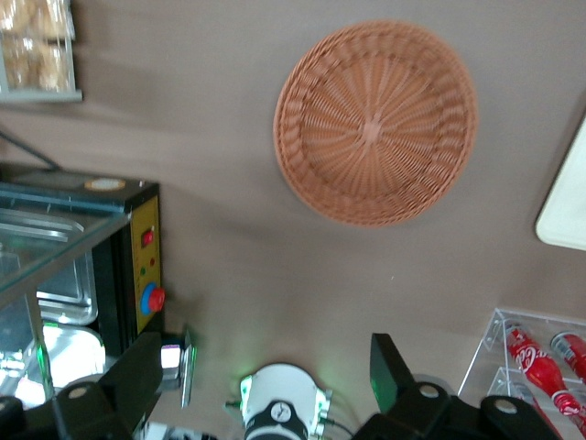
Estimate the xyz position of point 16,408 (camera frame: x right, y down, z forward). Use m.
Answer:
(-0.080, 0.053, 0.102)

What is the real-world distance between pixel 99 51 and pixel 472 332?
82.4 centimetres

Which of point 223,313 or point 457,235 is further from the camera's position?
point 223,313

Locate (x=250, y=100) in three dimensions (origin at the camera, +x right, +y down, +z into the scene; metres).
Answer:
(-0.072, -0.199, 0.567)

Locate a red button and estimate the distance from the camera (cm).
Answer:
[157, 300], 63.8 cm

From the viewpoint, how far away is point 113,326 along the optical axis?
23.44 inches

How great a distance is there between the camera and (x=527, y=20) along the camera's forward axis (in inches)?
19.61

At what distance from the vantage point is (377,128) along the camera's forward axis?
557mm

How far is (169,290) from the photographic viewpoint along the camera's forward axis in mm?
710

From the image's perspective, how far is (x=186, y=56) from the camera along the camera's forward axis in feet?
1.81

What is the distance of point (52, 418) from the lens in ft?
0.32

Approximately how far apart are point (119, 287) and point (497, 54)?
0.68 metres

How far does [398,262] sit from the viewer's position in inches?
25.48

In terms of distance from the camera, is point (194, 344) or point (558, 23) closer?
point (558, 23)

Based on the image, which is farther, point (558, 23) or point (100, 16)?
point (100, 16)

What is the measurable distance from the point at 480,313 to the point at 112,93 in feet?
2.50

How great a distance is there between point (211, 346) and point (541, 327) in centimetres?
65.3

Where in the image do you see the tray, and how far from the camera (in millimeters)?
(567,215), 587 millimeters

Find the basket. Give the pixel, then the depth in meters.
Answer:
[375, 124], 0.555 meters

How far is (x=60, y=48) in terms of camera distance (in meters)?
0.54
